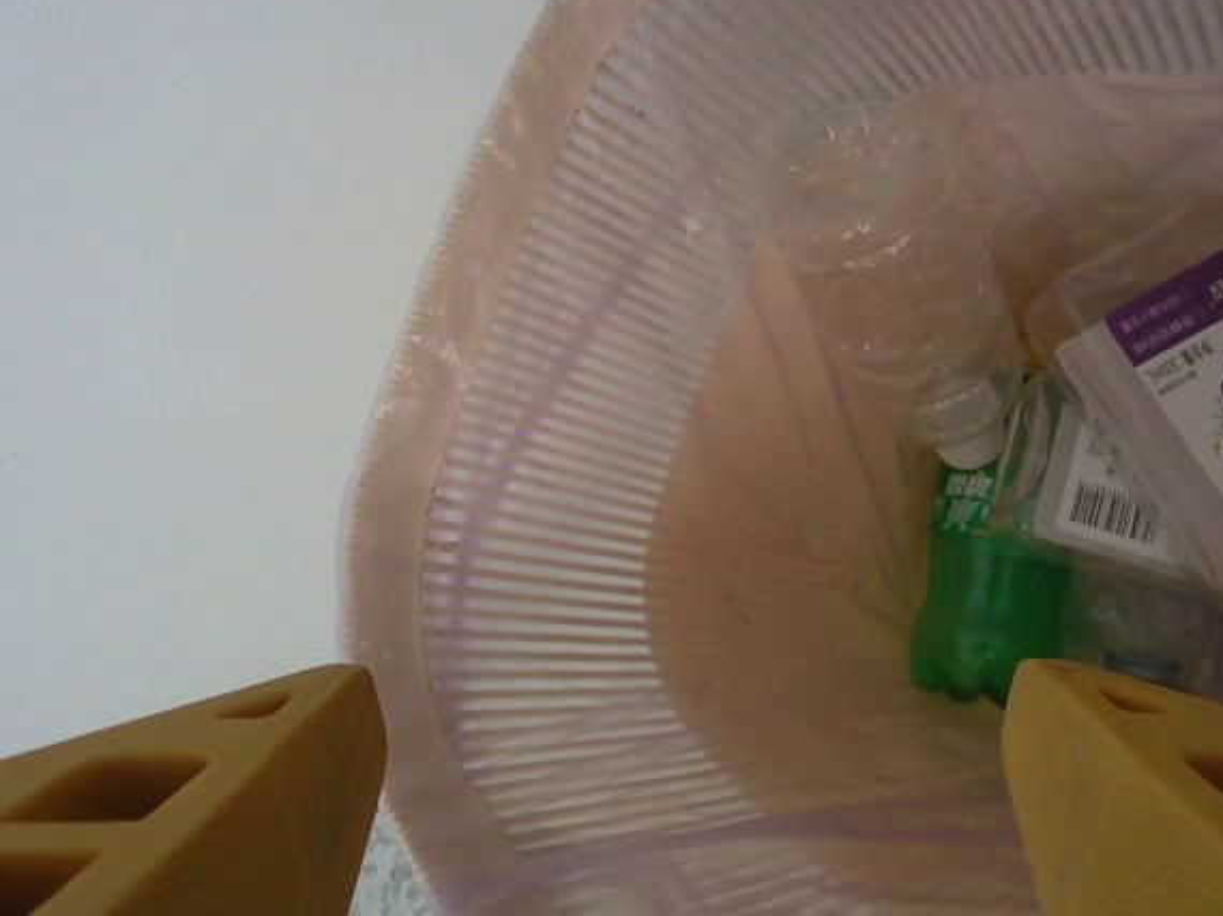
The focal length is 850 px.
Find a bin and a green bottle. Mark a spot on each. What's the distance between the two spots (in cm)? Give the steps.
Bin: at (631, 545), depth ≈ 29.5 cm
Green bottle: at (990, 616), depth ≈ 35.2 cm
Gap in the image plane ≈ 15.1 cm
Depth gap = 35.2 - 29.5 = 5.7 cm
Straight-line distance = sqrt(gap in the image plane^2 + depth gap^2) = sqrt(15.1^2 + 5.7^2) = 16.1 cm
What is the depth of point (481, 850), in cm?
18.4
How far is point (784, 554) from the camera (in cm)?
34.9
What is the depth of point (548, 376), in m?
0.264
